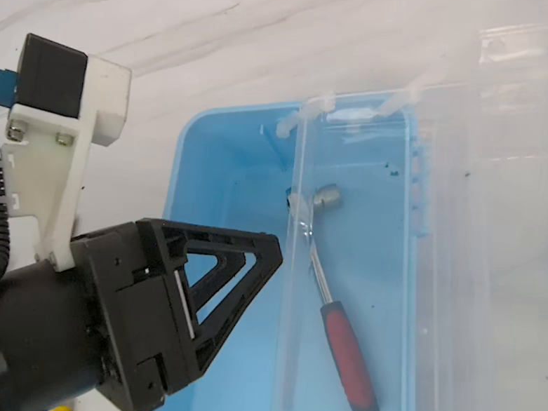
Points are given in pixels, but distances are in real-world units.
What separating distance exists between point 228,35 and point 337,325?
0.278 meters

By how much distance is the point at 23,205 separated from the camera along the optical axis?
192 mm

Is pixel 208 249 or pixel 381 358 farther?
pixel 381 358

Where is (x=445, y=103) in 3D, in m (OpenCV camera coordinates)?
(0.124, -0.069, 0.354)

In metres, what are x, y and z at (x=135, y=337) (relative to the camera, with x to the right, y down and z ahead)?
(-0.053, 0.047, 0.175)

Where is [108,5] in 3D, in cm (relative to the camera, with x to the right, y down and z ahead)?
(-18.5, -20.7, 52.2)

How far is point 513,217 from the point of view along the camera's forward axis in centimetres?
30.9

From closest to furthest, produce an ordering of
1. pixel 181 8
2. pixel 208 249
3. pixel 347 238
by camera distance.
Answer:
pixel 208 249 < pixel 347 238 < pixel 181 8

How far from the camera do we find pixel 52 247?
0.618 ft

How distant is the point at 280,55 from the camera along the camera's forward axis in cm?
42.0

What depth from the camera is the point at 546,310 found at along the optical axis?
11.16 inches

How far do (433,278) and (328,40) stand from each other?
21.1 cm

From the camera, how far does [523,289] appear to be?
0.955 ft

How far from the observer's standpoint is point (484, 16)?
372mm

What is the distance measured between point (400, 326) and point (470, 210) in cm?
8.6

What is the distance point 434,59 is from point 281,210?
160mm

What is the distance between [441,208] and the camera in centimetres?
32.4

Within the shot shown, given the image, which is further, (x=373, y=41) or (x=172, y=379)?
(x=373, y=41)

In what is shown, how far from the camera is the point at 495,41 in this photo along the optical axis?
0.361 meters

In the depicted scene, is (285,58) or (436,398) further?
(285,58)

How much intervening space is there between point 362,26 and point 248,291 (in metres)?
0.267

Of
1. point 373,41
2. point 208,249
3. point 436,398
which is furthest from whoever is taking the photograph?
point 373,41

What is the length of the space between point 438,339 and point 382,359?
0.120 ft
